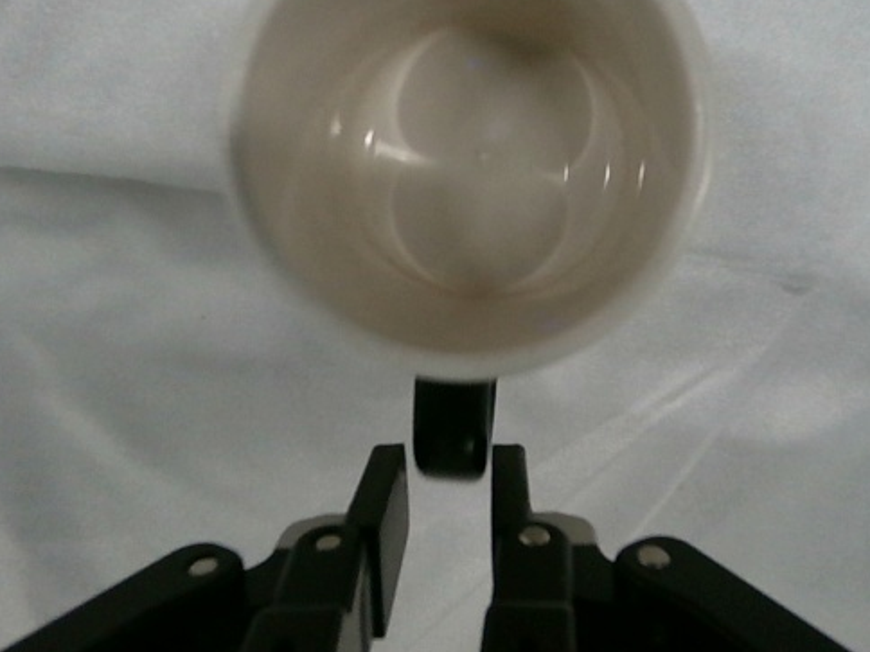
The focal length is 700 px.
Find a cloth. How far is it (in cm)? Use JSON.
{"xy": [831, 408], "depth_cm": 22.6}
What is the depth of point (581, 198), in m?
0.203
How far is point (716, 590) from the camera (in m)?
0.100
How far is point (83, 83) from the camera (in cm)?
23.6
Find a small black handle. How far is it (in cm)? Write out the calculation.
Pixel: (450, 412)
Edges: (414, 427), (491, 431)
Size in the image = sqrt((491 - 414)^2 + (431 - 427)^2) = 77 px
Physical size: about 1.7 cm
Depth = focal length * physical size / size in the image = 700 * 1.7 / 77 = 15.5 cm
